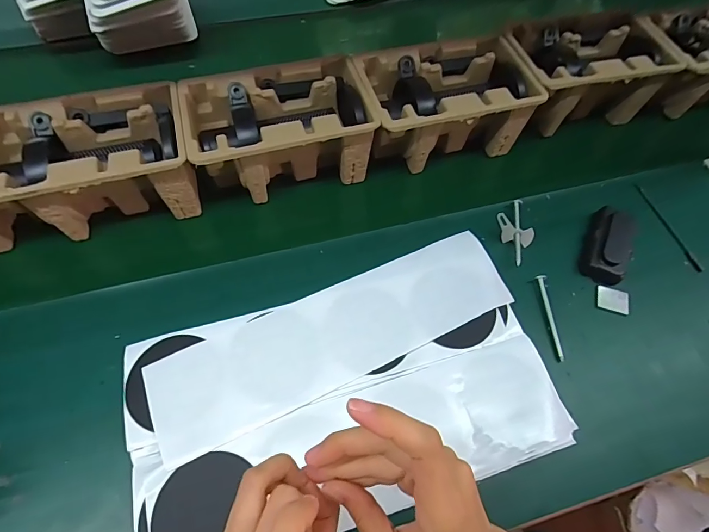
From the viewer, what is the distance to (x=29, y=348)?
1.423ft

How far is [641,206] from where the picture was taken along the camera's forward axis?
568 mm

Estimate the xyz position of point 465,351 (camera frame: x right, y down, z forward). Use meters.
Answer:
(0.119, 0.092, 0.440)

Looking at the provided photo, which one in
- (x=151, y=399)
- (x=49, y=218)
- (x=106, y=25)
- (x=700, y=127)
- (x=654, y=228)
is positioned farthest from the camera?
(x=700, y=127)

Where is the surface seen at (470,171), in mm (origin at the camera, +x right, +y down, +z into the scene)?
(184, -150, 656)

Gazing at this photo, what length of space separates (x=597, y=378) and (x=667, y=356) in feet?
0.340

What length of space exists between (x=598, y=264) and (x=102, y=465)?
0.581 m

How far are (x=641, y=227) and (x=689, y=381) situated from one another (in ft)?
0.650

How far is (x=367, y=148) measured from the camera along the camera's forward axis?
530mm

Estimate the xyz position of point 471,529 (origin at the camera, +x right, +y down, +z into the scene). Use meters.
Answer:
(0.058, 0.131, 0.205)

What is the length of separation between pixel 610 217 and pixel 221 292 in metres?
0.504

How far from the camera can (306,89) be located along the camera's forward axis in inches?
21.59

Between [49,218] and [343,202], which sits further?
[343,202]

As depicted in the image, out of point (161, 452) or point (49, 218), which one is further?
point (49, 218)

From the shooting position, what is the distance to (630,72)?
56.6 cm

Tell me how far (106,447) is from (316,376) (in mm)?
210

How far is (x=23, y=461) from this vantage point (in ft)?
1.278

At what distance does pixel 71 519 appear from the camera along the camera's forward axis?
371mm

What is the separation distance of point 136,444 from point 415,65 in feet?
1.819

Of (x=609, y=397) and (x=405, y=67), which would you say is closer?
(x=609, y=397)

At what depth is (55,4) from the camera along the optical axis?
2.203 feet

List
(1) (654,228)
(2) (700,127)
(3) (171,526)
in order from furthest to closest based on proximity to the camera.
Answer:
(2) (700,127)
(1) (654,228)
(3) (171,526)

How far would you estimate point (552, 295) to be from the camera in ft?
1.602
